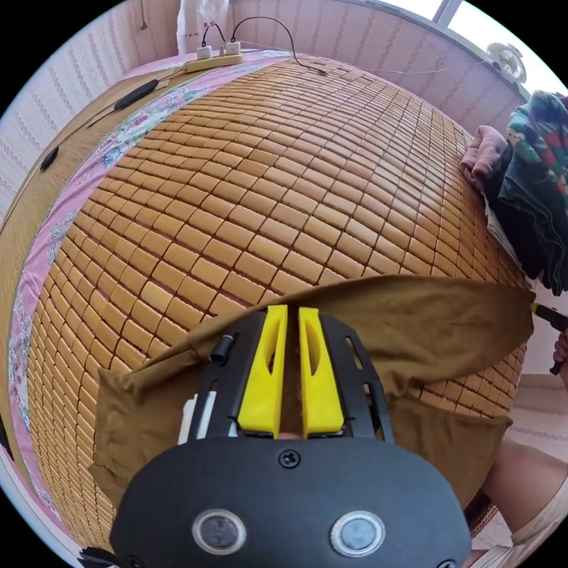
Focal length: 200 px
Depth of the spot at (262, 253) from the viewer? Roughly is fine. 9 inches
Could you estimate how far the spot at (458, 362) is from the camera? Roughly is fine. 7 inches
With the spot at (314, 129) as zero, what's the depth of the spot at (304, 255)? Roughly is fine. -3 inches
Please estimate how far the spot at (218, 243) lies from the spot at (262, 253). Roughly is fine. 2 inches
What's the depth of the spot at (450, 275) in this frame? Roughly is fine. 9 inches
